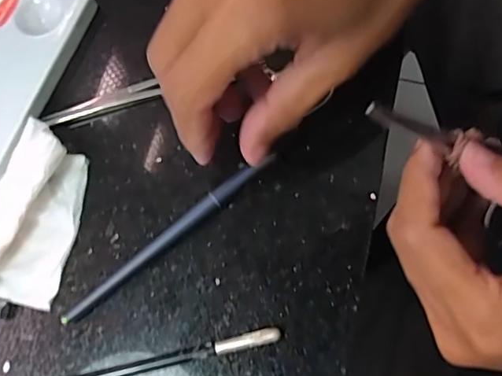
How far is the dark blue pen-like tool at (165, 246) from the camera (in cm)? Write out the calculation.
Edge pixels: (63, 323), (272, 156)
Real size across the view ~ 12.5 cm
Size in pixels = sqrt((272 - 63)**2 + (323 - 156)**2) = 268 px
Focal length ~ 510 px
Depth = focal length * real size / size in pixels = 510 * 12.5 / 268 = 23.8 cm
